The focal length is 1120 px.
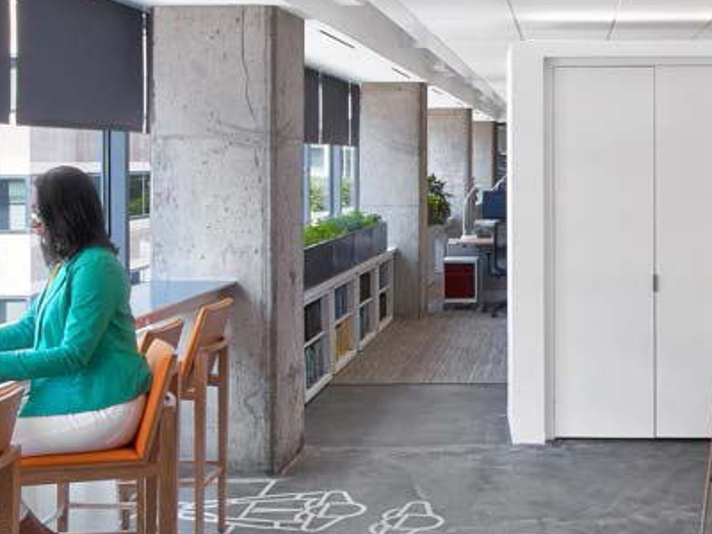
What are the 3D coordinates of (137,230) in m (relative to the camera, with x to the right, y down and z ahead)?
(-1.23, -0.21, 6.57)

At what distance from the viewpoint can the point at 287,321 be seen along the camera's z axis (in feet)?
20.8

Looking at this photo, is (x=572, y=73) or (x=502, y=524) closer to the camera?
(x=502, y=524)

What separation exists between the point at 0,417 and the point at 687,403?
447 centimetres

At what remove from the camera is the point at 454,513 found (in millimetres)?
5283

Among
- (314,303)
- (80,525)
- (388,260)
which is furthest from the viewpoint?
(388,260)

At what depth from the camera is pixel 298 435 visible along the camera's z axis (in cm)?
657

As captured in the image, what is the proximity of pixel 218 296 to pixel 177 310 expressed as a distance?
25.0 inches

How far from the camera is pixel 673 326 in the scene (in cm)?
640

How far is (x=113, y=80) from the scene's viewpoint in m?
5.87

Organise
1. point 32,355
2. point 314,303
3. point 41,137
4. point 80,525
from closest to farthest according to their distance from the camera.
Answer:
point 32,355, point 80,525, point 41,137, point 314,303

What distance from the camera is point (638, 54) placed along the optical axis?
6251 millimetres

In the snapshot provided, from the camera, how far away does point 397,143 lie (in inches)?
483

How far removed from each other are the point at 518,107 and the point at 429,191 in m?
8.02

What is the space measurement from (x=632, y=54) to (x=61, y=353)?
156 inches

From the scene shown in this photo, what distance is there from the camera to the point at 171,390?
178 inches

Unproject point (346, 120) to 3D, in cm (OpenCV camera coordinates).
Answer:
(-9, -149, 1147)

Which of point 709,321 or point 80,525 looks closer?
point 80,525

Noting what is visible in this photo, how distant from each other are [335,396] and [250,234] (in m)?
2.51

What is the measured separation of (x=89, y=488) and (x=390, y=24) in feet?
17.4

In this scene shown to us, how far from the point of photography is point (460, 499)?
18.1 ft

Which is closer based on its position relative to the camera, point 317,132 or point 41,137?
point 41,137

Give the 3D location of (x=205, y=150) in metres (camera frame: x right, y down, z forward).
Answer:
(-0.79, -0.62, 6.08)
